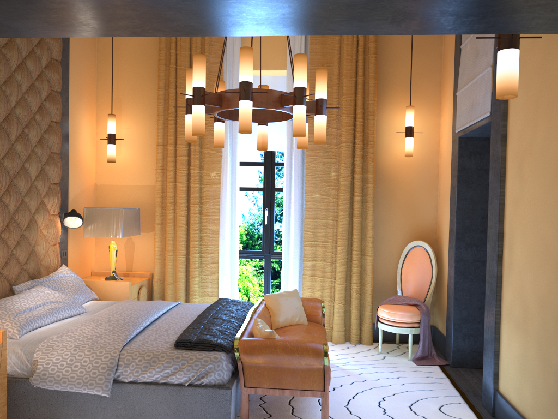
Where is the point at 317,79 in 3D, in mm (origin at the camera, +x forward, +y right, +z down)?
(3477, 276, -1008)

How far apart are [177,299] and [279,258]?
1.27m

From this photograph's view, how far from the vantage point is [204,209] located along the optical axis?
537 centimetres

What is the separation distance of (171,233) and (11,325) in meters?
2.17

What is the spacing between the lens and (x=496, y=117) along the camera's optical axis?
139 inches

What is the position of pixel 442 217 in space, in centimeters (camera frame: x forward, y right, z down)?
(513, 174, -2)

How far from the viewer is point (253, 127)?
5672 millimetres

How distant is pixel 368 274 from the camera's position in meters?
5.21

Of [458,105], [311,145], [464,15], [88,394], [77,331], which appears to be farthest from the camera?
[311,145]

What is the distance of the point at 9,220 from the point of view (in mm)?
3961

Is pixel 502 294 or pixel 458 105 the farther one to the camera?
pixel 458 105

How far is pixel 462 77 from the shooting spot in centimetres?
436

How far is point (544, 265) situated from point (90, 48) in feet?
16.4

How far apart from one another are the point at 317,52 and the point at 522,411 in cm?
388

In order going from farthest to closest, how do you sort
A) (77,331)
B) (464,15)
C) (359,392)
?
(359,392) → (77,331) → (464,15)

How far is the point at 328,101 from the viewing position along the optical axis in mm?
5230

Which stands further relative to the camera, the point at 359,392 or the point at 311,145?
the point at 311,145

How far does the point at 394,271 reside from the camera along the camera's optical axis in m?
5.37

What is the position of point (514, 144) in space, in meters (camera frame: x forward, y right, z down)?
(3.29, 1.60, -0.51)

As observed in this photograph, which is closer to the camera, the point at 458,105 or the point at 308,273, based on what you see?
the point at 458,105

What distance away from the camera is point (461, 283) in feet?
14.8

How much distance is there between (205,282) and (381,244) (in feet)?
6.57

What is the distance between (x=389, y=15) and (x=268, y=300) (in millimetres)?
3204
